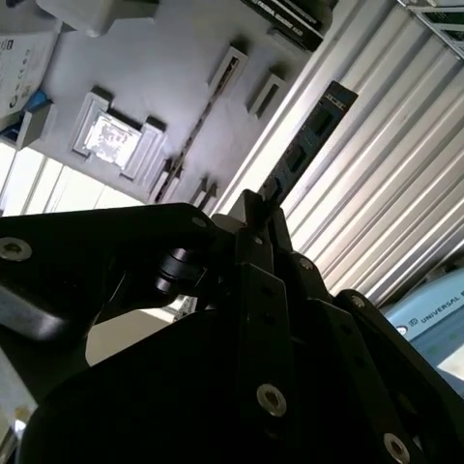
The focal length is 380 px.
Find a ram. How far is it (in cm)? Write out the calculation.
Pixel: (312, 134)
Endpoints: (266, 199), (345, 88)
Apparent size = sqrt((345 - 266)^2 + (199 - 88)^2) = 136 px
Real size: about 4.9 cm
Distance = focal length * real size / apparent size = 380 * 4.9 / 136 = 13.7 cm
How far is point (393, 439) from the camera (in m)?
0.064
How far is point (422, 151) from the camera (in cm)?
34.4
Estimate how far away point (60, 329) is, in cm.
6.6
